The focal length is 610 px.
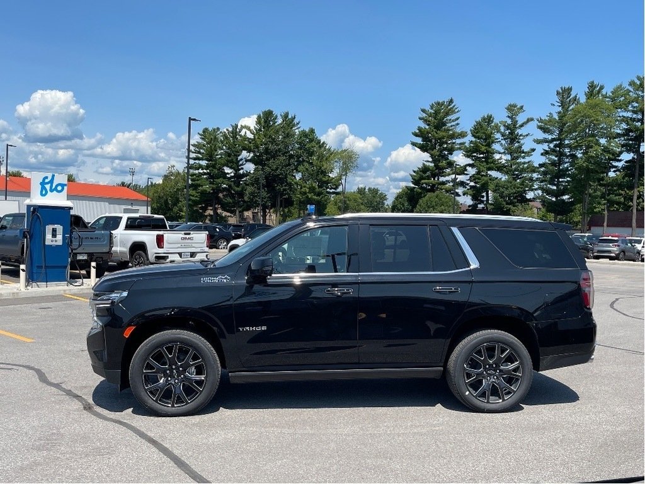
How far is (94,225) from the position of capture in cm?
2034

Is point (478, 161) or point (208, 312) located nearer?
point (208, 312)

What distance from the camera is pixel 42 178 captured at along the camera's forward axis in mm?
14641

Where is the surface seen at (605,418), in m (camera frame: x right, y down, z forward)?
(2.58, 1.61, 5.60)

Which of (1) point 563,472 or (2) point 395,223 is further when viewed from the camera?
(2) point 395,223

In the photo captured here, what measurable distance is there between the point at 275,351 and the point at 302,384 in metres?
1.28

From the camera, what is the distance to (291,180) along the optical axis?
237ft

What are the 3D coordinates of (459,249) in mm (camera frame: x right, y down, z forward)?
(1315, 70, 5875)

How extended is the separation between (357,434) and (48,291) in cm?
1094

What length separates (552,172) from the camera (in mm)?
65125

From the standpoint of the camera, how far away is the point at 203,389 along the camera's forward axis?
17.9 feet

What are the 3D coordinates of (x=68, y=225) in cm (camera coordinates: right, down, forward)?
(-605, -38, 1455)

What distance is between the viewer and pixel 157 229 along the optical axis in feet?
64.8

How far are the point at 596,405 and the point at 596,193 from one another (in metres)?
61.6

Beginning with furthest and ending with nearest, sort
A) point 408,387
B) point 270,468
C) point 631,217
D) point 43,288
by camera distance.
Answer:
1. point 631,217
2. point 43,288
3. point 408,387
4. point 270,468

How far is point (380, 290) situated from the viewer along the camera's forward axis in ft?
18.4

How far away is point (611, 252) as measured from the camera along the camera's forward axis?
3781 centimetres

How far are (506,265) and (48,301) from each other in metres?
10.4

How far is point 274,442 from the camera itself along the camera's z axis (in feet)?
15.9

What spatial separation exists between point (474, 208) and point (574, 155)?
43.7ft

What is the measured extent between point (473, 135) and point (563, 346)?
68316 mm

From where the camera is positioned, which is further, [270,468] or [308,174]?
[308,174]

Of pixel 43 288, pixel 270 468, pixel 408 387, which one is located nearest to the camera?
pixel 270 468
